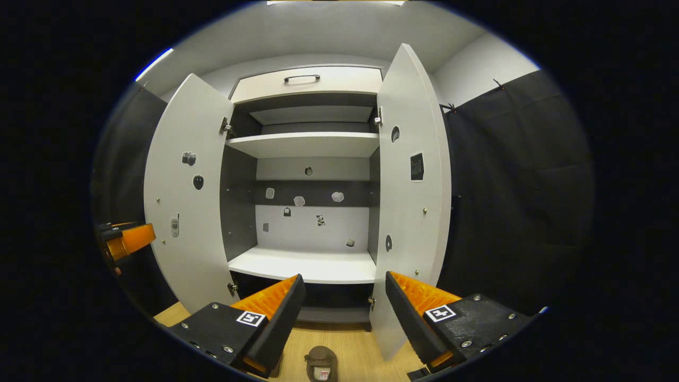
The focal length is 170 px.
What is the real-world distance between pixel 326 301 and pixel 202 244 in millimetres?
528

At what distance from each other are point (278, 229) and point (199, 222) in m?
0.417

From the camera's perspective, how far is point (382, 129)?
431 mm

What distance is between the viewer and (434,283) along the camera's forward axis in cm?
17.6

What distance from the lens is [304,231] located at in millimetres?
736

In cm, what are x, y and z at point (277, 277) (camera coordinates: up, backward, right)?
(-28.7, -43.9, -19.3)

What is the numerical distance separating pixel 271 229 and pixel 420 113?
0.758 m

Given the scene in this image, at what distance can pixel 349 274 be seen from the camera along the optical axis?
48.2cm

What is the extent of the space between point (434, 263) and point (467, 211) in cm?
93.1

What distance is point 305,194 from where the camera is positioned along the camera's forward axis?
0.740 m

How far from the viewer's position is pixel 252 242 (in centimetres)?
68.0

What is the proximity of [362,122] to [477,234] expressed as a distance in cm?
96.8

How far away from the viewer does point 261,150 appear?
0.603 meters

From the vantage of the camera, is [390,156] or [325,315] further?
[325,315]

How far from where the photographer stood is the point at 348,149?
640 mm

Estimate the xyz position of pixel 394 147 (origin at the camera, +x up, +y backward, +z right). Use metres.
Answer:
(0.119, -0.347, 0.120)

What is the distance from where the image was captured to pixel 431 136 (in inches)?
7.68

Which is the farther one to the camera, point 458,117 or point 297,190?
point 458,117

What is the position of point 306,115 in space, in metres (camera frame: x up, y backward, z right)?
(0.393, -0.650, -0.145)

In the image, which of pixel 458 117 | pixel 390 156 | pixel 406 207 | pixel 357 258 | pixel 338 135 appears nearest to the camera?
pixel 406 207

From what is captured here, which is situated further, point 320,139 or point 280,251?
point 280,251

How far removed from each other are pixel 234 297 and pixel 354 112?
37.52 inches

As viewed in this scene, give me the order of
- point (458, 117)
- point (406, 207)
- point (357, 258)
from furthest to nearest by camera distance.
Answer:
point (458, 117), point (357, 258), point (406, 207)
